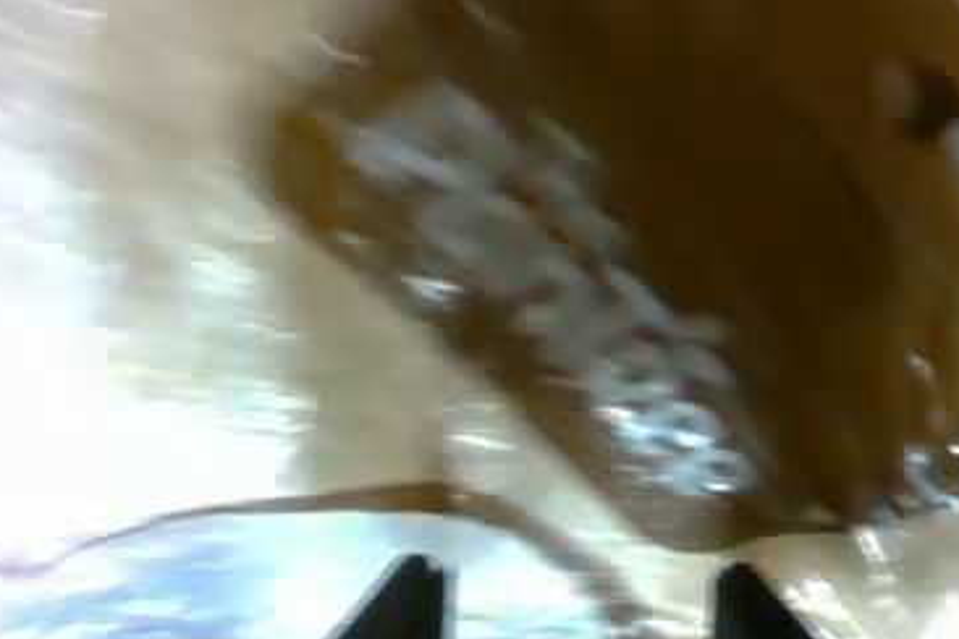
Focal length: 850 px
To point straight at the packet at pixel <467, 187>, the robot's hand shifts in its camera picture up.
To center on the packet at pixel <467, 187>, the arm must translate left.
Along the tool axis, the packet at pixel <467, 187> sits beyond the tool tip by 11 millimetres.
